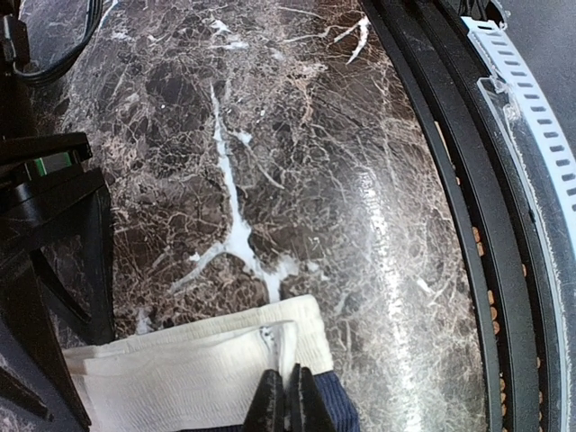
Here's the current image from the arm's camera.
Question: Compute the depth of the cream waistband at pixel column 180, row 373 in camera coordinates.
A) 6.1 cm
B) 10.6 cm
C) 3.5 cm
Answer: B

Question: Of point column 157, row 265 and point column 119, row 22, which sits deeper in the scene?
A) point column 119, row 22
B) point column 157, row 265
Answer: A

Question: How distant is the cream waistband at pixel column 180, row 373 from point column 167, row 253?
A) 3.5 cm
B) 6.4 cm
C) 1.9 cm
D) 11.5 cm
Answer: B

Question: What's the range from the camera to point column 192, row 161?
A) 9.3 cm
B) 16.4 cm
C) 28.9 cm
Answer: B

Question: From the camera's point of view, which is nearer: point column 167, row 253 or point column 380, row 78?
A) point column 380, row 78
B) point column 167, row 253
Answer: B

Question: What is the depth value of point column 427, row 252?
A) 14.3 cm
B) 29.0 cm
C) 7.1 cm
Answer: A

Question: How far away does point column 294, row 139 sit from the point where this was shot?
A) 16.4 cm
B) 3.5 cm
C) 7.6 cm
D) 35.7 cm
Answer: A

